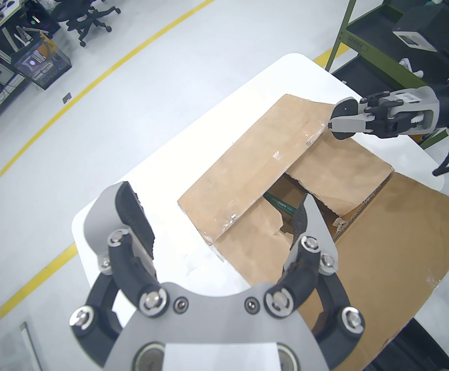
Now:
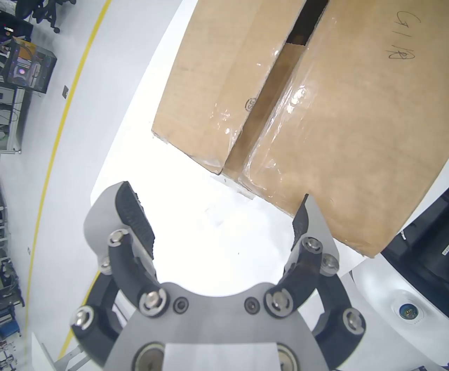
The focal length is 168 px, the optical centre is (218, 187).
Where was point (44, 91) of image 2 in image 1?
[44, 87]
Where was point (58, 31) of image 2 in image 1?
[84, 45]
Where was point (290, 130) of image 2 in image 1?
[254, 235]
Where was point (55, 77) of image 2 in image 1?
[62, 81]
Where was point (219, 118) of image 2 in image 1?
[222, 216]
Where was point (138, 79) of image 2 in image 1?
[144, 118]
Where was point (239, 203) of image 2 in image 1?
[211, 258]
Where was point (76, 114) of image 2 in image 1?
[69, 121]
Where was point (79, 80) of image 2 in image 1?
[86, 94]
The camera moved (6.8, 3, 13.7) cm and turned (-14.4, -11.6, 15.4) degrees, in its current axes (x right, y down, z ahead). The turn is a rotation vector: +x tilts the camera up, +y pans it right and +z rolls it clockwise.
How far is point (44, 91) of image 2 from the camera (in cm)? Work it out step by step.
Same point in image 1: (44, 87)
Lens distortion: too large to triangulate
Depth ≈ 183.9 cm
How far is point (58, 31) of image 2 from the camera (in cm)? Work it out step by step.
Same point in image 1: (84, 45)
Lens distortion: too large to triangulate
Depth ≈ 168.8 cm
